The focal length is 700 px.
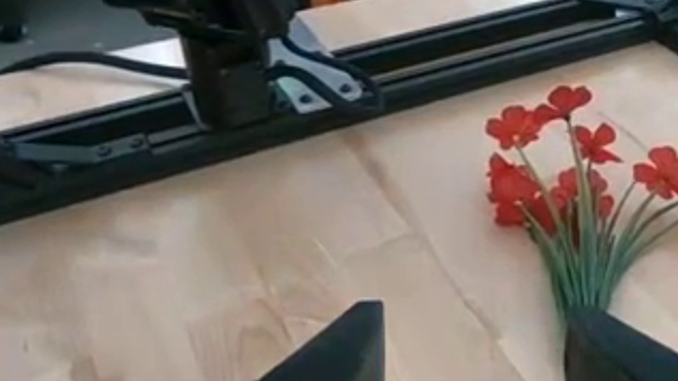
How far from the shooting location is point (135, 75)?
569 millimetres

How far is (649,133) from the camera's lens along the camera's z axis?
18.74 inches

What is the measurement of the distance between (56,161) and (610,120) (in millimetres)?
377

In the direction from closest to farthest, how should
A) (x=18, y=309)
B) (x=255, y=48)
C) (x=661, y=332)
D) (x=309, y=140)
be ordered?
(x=661, y=332) < (x=18, y=309) < (x=255, y=48) < (x=309, y=140)

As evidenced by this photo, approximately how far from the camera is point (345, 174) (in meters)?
0.462

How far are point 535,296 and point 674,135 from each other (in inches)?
7.61

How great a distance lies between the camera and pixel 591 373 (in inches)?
3.41

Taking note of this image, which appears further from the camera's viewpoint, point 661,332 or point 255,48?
point 255,48

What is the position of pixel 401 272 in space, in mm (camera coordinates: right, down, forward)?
(36, 47, 391)

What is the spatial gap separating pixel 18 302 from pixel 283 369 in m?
0.361

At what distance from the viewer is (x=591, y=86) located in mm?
527

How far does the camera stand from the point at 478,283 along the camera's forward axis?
0.381 metres

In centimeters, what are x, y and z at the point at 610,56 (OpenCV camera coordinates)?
(23.0, -11.3, 56.1)

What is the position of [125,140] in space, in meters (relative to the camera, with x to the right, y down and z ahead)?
(-0.138, -0.033, 0.467)

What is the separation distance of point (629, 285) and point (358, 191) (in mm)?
177

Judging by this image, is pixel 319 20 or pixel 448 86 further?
pixel 319 20

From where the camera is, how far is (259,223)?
0.430m

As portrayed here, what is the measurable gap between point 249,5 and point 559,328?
254mm

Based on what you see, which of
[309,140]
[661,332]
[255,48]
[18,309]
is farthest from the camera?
[309,140]

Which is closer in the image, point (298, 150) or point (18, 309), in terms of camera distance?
point (18, 309)

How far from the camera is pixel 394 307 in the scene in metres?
0.372

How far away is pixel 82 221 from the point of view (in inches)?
17.41

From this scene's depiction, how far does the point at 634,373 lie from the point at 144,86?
1.713 feet
